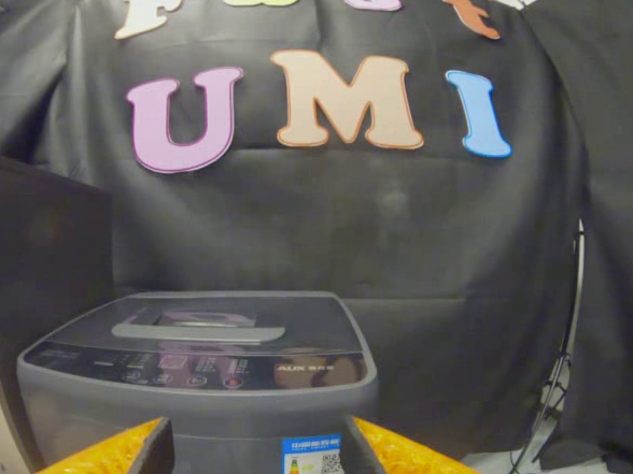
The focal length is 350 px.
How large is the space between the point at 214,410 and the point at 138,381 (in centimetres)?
7.8

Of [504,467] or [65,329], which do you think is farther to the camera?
[504,467]

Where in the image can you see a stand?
(566, 359)

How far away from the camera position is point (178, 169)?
28.76 inches

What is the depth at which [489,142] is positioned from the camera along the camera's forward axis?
77.8 centimetres

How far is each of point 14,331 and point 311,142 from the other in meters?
0.653

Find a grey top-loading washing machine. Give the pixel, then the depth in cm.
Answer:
[216, 443], 22.6 cm

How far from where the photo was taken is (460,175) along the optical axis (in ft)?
2.528

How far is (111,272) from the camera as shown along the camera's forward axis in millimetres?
524

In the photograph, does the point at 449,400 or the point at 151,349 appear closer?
the point at 151,349

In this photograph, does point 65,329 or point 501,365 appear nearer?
point 65,329

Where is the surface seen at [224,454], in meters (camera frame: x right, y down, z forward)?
(-0.070, 0.200, 0.226)

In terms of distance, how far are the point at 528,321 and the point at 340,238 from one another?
0.557 m

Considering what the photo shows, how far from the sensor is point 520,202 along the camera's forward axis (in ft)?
2.536

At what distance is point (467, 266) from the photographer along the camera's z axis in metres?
0.754

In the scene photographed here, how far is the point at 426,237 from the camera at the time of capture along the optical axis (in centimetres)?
75.3

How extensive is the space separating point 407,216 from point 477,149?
0.914 ft

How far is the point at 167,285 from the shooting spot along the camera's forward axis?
0.722 meters

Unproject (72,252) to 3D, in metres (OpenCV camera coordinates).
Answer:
(-0.335, 0.012, 0.405)
